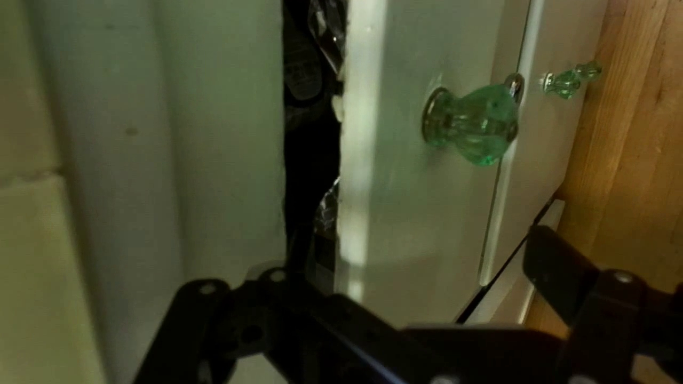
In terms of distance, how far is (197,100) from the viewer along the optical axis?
0.114 meters

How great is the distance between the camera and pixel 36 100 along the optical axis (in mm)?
76

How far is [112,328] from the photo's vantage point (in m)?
0.101

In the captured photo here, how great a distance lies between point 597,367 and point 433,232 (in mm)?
128

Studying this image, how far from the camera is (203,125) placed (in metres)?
0.118

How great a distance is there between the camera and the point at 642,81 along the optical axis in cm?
70.6

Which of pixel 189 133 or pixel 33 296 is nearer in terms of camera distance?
pixel 33 296

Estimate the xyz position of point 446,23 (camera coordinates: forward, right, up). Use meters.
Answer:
(0.147, 0.038, 0.064)

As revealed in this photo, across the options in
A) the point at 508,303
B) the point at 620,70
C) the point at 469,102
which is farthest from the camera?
the point at 620,70

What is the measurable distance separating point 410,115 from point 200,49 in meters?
0.073

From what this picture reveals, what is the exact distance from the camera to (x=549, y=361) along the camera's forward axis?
0.276 ft

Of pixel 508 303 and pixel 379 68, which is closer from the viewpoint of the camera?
pixel 379 68

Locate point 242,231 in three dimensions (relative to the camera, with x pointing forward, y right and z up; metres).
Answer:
(0.145, -0.038, -0.014)

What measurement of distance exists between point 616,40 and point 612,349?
82.9cm

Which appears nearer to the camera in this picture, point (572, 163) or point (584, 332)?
point (584, 332)

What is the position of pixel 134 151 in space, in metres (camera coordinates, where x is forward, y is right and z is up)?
(0.098, -0.053, 0.010)

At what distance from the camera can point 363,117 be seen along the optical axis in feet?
0.417

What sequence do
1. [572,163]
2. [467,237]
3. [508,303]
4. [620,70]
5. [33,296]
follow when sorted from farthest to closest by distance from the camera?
[572,163], [620,70], [508,303], [467,237], [33,296]

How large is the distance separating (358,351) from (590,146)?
86.5 cm

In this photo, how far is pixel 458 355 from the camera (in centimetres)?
8.6

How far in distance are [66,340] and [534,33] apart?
1.276 ft

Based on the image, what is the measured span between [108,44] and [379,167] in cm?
8.5

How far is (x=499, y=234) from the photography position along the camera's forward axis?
0.425 metres
